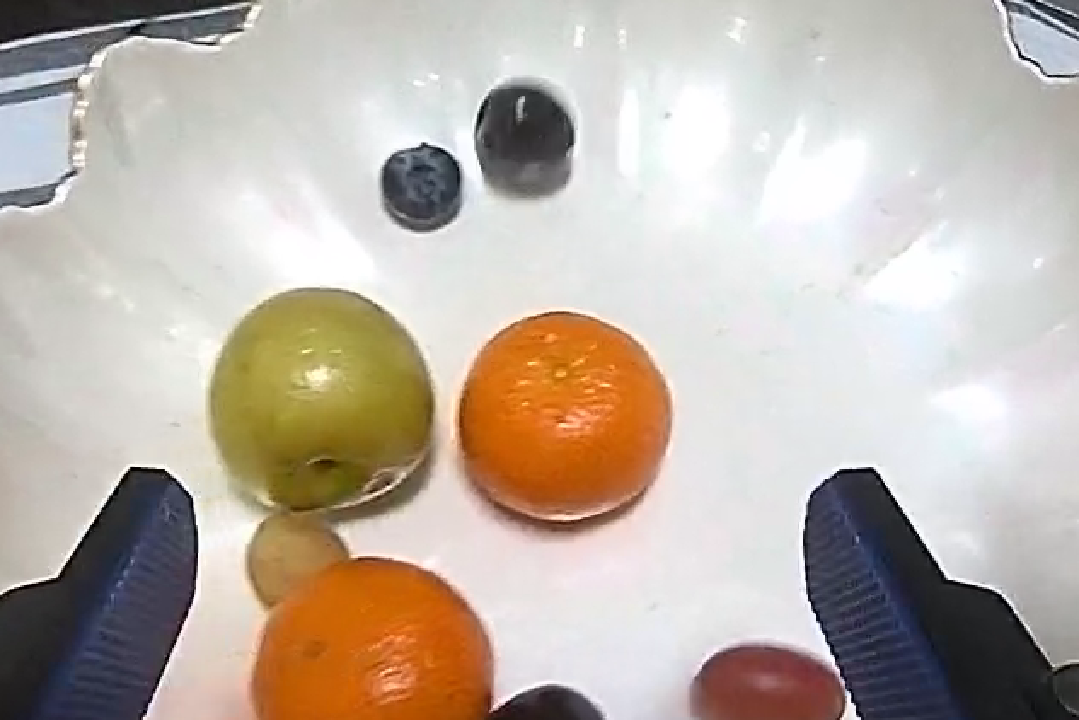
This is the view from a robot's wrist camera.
Give me the range from the camera to the white scalloped bowl seen at (875, 241).
Roughly 0.269 metres.
What is the distance between the camera and the blueberry seen at (525, 140)?
Close to 0.285 metres.
With the gripper opened to 0.02 metres, will the green fruit seen at (317, 388) fit between the fingers? True or false?
False.
